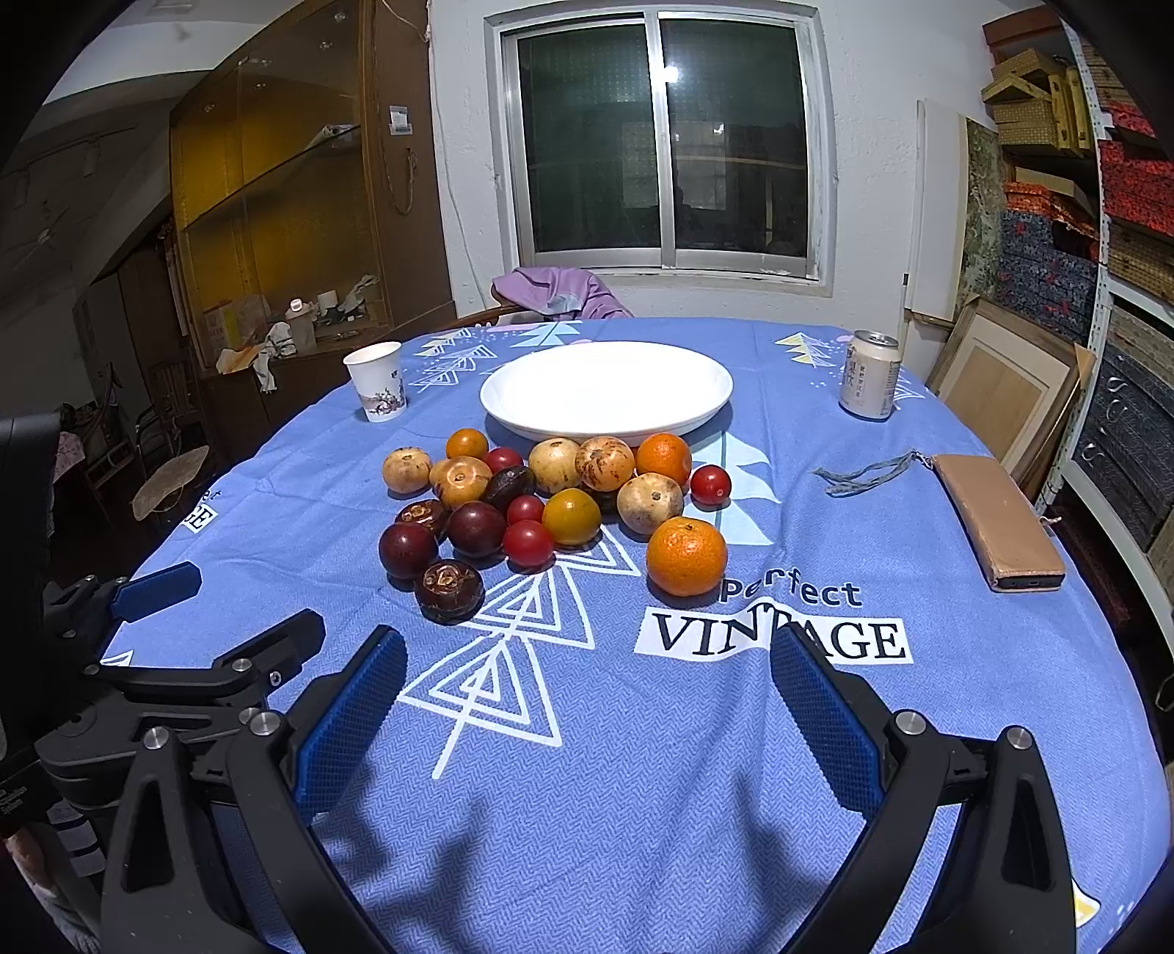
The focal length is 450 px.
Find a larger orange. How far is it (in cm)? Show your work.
Pixel: (687, 551)
Edges: (647, 549), (725, 566)
Apparent span = √((725 − 647)² + (566 − 549)²) = 80 px
Actual span ≈ 4.5 cm
Distance from the camera = focal length × actual span ÷ apparent span = 450 × 4.5 ÷ 80 = 25.3 cm
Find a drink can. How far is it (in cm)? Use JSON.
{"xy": [874, 356], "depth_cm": 39.0}
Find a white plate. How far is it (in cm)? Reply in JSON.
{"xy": [629, 392], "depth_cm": 48.9}
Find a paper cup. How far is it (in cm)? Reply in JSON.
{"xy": [373, 365], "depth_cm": 45.9}
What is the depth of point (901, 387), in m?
0.478
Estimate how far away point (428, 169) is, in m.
1.197
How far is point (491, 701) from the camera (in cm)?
20.4
